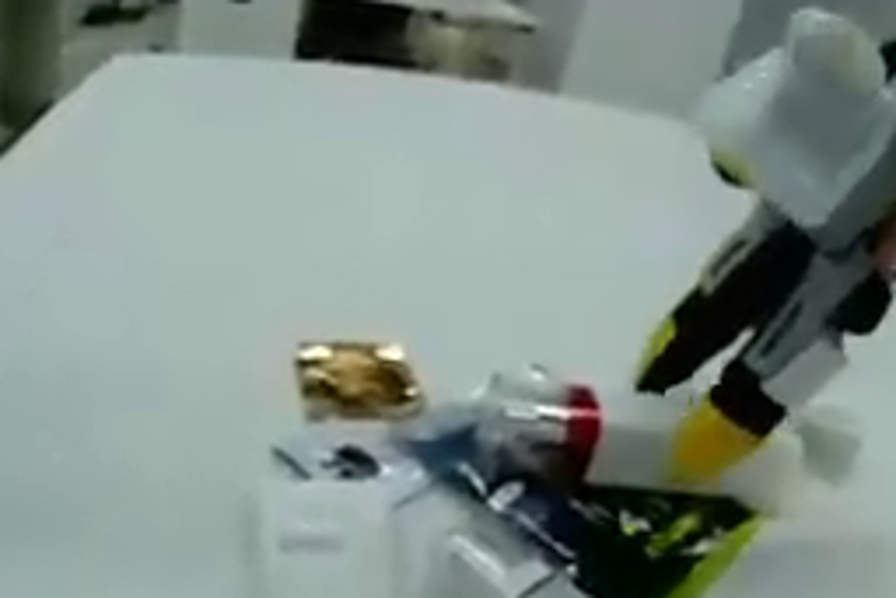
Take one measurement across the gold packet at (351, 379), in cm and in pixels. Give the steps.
Real size ≈ 6.2 cm
Endpoints: (299, 379), (414, 379)
Size in the image = 414 - 299 = 115 px
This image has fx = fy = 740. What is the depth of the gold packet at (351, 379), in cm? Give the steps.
Distance from the camera = focal length * real size / size in the image = 740 * 6.2 / 115 = 39.9 cm
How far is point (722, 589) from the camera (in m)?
0.316
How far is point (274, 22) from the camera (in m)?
2.005
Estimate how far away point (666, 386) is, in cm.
36.4
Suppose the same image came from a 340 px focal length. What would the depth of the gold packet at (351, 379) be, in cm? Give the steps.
Distance from the camera = focal length * real size / size in the image = 340 * 6.2 / 115 = 18.3 cm
